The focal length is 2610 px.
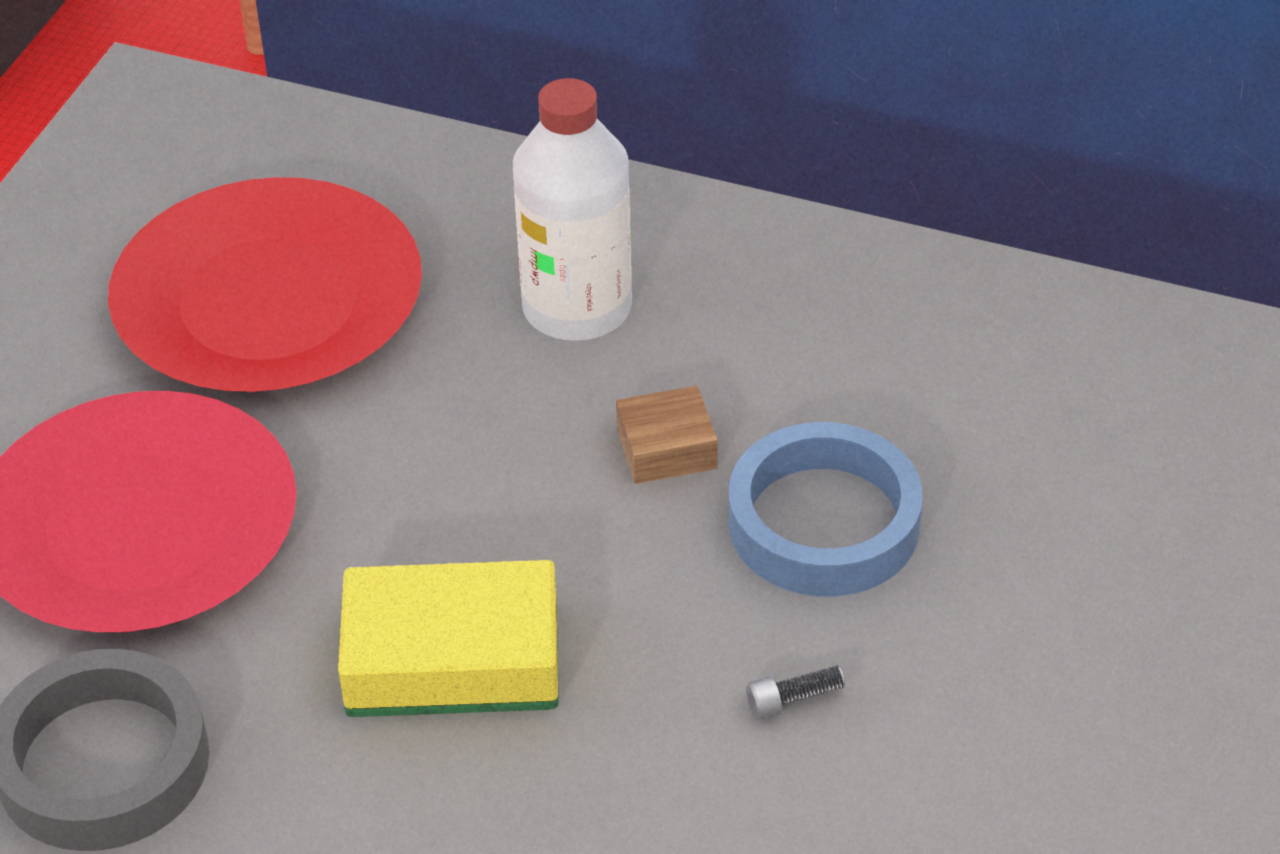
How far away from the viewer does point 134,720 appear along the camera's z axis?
4.114 feet

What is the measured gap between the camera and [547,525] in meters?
1.34

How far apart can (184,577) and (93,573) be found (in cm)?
4.7

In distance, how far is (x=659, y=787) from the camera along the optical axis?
122.2 centimetres

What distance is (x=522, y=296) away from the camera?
4.715ft

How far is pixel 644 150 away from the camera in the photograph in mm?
1791

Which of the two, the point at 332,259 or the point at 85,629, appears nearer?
the point at 85,629

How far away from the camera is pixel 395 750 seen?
4.065 feet

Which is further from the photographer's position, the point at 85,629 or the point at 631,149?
the point at 631,149

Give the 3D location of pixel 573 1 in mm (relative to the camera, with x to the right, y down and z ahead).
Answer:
(-44, -280, 1720)

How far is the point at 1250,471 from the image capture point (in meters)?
1.35

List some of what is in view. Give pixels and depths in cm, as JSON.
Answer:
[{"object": "plate", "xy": [140, 510], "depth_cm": 134.2}, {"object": "bolt", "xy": [790, 690], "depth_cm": 124.3}]

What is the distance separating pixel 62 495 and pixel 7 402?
83mm

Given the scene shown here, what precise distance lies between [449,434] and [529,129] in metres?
0.48

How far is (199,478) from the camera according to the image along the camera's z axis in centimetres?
135.7

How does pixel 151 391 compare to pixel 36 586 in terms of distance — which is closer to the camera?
pixel 36 586

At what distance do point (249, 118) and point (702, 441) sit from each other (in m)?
0.40

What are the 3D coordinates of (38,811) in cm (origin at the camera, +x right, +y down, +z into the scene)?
(-27.4, 17.5, 118.9)
